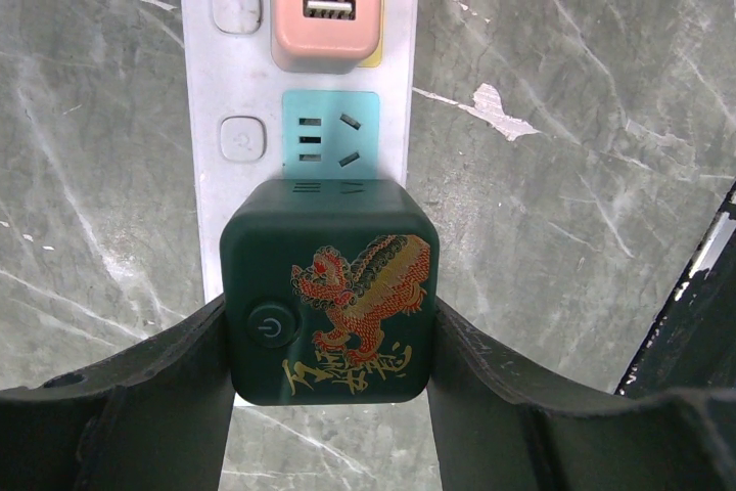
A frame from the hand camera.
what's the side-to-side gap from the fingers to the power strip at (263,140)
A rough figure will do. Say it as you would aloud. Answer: Left: three centimetres.
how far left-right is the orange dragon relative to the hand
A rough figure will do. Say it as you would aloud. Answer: Right: one centimetre.
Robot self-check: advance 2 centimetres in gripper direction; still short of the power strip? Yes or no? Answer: Yes.
